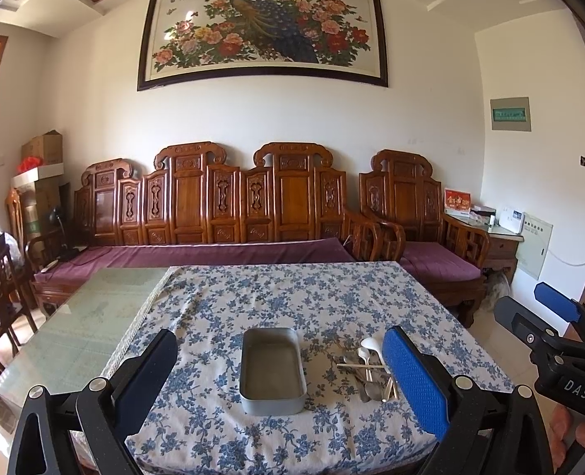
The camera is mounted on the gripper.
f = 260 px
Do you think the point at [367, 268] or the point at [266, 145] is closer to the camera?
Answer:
The point at [367, 268].
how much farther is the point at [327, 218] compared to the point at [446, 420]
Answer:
163 cm.
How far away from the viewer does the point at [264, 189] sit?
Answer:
164 cm.
